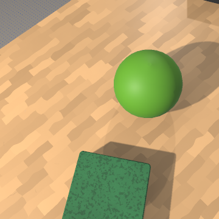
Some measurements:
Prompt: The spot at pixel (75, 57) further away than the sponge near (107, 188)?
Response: yes

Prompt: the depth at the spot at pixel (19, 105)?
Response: 33.0 cm

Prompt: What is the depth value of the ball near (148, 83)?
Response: 24.9 cm

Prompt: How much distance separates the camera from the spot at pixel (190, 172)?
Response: 27.8 cm

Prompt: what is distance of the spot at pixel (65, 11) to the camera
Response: 39.4 cm

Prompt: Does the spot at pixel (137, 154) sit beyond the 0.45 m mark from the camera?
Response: no

